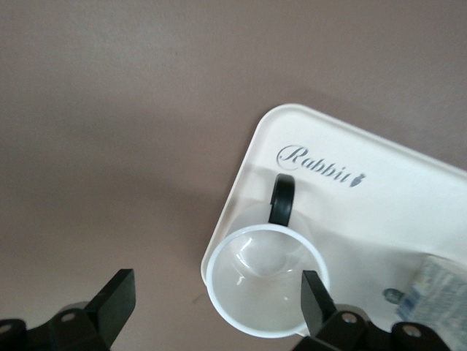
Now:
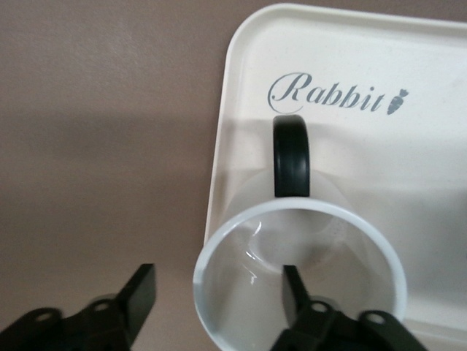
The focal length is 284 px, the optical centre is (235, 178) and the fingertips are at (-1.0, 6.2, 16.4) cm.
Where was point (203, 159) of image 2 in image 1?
[224, 184]
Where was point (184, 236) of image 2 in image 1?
[196, 234]
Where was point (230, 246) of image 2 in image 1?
[228, 249]
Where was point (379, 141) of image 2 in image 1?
[341, 202]
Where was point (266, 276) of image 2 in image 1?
[248, 276]
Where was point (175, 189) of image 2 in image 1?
[198, 200]
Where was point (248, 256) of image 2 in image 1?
[237, 258]
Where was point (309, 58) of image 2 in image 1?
[309, 139]
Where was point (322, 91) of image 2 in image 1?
[313, 161]
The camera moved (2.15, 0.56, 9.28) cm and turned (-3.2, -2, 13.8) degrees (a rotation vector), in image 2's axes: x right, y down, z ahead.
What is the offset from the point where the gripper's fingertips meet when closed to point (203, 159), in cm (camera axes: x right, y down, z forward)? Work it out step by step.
Same point in image 1: (224, 184)
Lens distortion: small
Corrected for the turn = (224, 184) rotated by (3.2, 2, -13.8) degrees = (234, 170)
Parallax in x = 234 - 203 = 31 px
Pixels from centre = 234 - 235 = -1 px
Depth = (focal length × move right - pixels from centre × move ahead) / parallax = (284 × 2.15 - (-1) × 9.28) / 31 = (610.6 - (-9.28)) / 31 = 619.88 / 31 = 20.0 cm
Right of the camera = (x - centre x) × depth / focal length = (203 - 235) × 20.0 / 284 = -2.3 cm
Down from the camera = (y - centre y) × depth / focal length = (159 - 178) × 20.0 / 284 = -1.3 cm
From the fingertips = (right, down, depth) - fingertips = (-2.3, -1.3, 20.0) - (-1.0, 6.2, 16.4) = (-1.3, -7.5, 3.6) cm
Is that point where the fingertips would close? no
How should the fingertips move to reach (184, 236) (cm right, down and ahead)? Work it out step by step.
Same point in image 1: (196, 234)
Lens distortion: small
Corrected for the turn = (196, 234) rotated by (3.2, 2, -13.8) degrees = (219, 224)
Parallax in x = 219 - 184 = 35 px
Pixels from centre = 219 - 235 = -16 px
Depth = (focal length × move right - pixels from centre × move ahead) / parallax = (284 × 2.15 - (-16) × 9.28) / 35 = (610.6 - (-148.48)) / 35 = 759.08 / 35 = 21.7 cm
Right of the camera = (x - centre x) × depth / focal length = (184 - 235) × 21.7 / 284 = -3.9 cm
Down from the camera = (y - centre y) × depth / focal length = (236 - 178) × 21.7 / 284 = 4.4 cm
From the fingertips = (right, down, depth) - fingertips = (-3.9, 4.4, 21.7) - (-1.0, 6.2, 16.4) = (-2.9, -1.8, 5.3) cm
Is that point where the fingertips would close? no
